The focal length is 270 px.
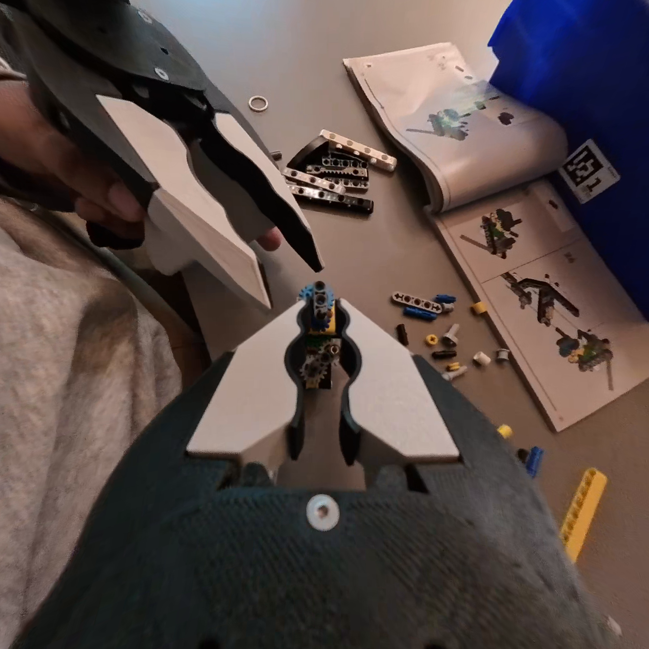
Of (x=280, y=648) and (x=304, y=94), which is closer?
(x=280, y=648)

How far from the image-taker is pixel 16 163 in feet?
0.477

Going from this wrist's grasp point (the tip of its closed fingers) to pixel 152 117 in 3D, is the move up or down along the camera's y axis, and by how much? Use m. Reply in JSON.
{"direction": "up", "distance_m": 0.073}

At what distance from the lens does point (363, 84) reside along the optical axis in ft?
0.827

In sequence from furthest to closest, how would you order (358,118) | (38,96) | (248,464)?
(358,118) → (38,96) → (248,464)

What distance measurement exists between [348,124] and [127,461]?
28.9cm

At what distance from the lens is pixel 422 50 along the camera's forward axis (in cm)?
27.8

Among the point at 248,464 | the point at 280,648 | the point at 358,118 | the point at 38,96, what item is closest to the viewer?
the point at 280,648

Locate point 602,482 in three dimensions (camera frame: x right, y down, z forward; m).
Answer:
(0.186, 0.106, 0.183)

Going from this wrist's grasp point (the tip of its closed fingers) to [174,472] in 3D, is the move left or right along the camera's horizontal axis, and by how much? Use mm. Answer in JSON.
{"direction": "left", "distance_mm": 33}

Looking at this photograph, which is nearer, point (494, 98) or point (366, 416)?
point (366, 416)

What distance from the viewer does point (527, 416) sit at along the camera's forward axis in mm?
197

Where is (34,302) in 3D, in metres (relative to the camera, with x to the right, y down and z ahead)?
(-0.123, -0.009, 0.115)

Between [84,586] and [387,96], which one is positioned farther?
[387,96]

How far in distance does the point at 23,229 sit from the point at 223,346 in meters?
0.124

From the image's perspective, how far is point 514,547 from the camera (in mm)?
49

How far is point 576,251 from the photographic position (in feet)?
0.768

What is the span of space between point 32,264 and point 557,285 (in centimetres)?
34.0

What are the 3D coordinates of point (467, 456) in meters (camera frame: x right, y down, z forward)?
(0.033, 0.031, 0.064)

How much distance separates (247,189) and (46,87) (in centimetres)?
8.3

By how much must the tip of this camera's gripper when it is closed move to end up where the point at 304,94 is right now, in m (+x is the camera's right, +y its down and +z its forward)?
(-0.019, -0.196, 0.097)

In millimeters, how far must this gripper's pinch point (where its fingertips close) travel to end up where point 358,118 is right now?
202

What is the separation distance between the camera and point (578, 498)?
0.602 ft

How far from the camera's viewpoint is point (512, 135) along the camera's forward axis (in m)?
0.222

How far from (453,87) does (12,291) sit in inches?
14.35

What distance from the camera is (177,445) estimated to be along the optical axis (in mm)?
65

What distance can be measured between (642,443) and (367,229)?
25.9 cm
